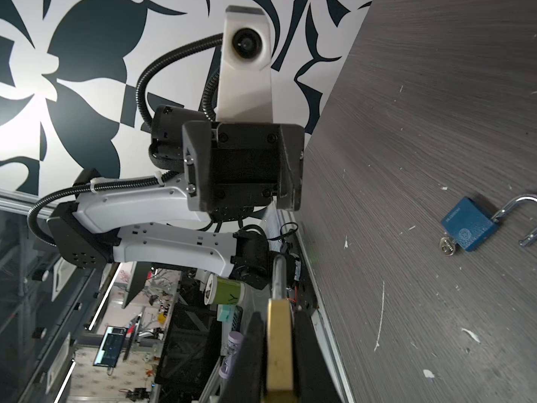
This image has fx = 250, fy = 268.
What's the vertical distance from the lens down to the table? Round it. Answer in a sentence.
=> It's 26 centimetres up.
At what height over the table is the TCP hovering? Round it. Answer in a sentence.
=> The tips are 22 centimetres up.
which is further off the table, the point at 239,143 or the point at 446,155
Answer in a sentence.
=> It's the point at 239,143.
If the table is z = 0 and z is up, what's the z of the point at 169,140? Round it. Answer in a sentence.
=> Its height is 29 centimetres.
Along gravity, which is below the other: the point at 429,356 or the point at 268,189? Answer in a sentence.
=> The point at 429,356 is lower.
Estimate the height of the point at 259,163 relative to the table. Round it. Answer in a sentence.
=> Its height is 21 centimetres.
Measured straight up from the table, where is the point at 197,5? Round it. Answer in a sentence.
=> It's 34 centimetres up.
